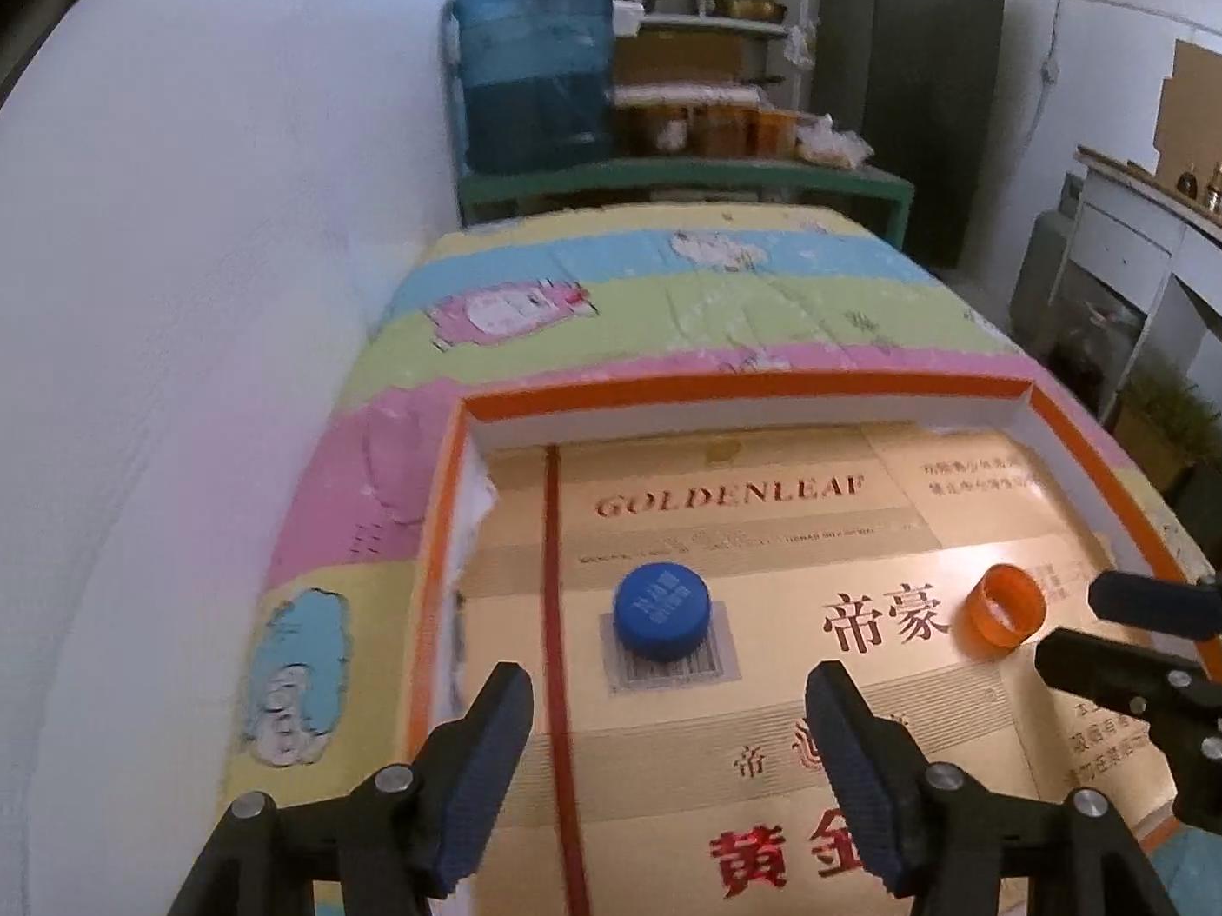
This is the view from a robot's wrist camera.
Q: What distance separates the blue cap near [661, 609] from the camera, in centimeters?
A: Somewhere near 15.6 cm.
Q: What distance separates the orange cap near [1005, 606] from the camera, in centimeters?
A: Somewhere near 17.1 cm.
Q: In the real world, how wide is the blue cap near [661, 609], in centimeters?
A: Something like 2.9 cm.
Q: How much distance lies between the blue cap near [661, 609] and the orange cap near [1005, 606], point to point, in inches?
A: About 5.1 in.
